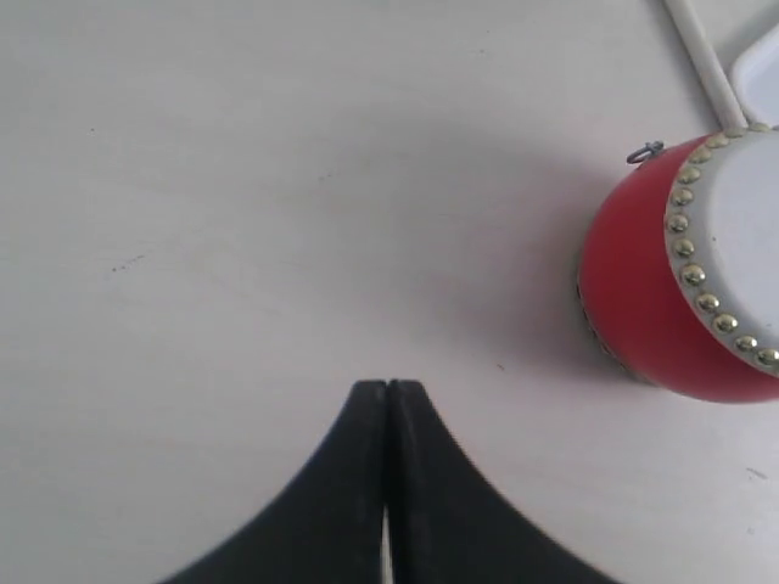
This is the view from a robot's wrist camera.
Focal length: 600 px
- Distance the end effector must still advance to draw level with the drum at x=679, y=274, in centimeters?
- Approximately 14.8 centimeters.
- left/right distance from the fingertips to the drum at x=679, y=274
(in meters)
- Right 0.128 meters.
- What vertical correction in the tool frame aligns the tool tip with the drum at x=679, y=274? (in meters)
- Down 0.026 meters.
